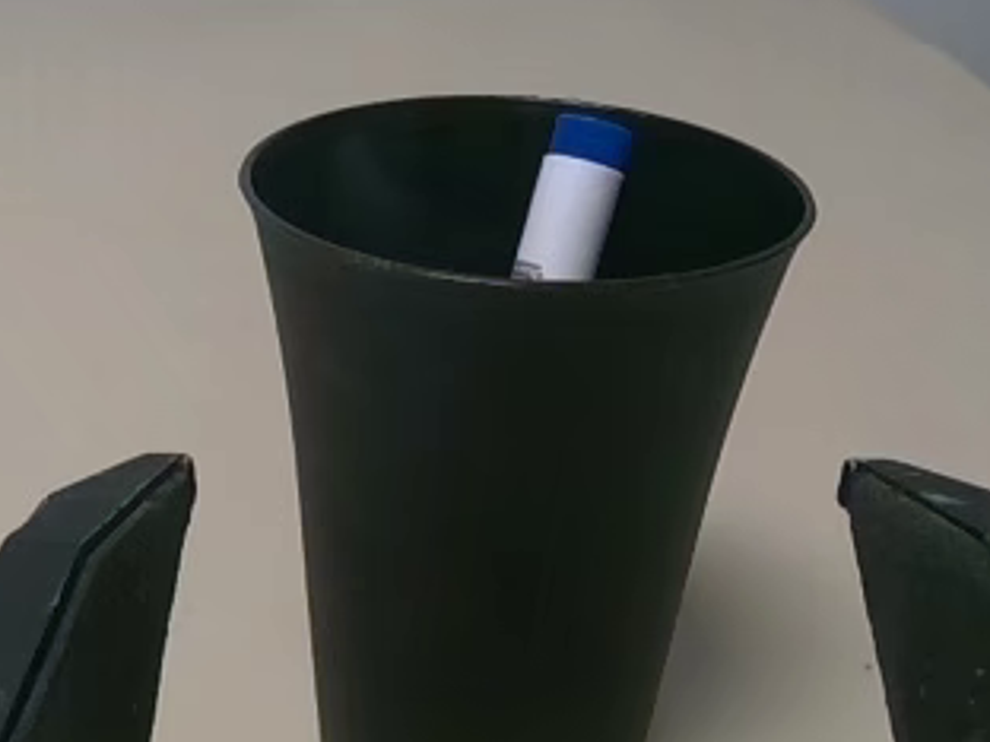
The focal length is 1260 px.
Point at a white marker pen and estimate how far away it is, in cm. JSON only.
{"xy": [569, 201], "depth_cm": 21.1}
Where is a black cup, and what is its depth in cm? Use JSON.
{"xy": [506, 531], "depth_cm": 17.8}
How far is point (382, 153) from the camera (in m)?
0.220
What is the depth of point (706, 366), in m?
0.175
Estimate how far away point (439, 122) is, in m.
0.224
